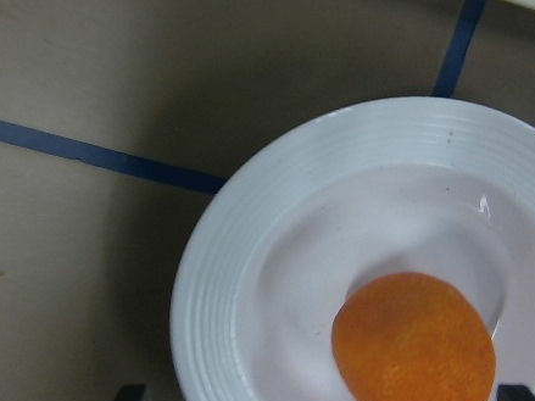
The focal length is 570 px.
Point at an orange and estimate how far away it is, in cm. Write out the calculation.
Pixel: (412, 346)
Edges: (351, 391), (480, 320)
Apparent span = sqrt((480 - 351)^2 + (391 - 320)^2) = 147 px
Real span ≈ 6.6 cm
Depth = focal length * real span / apparent span = 570 * 6.6 / 147 = 25.6 cm
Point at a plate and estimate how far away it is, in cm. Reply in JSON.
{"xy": [447, 189], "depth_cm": 26.6}
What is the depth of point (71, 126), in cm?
26.8
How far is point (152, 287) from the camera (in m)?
0.292
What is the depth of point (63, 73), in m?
0.262
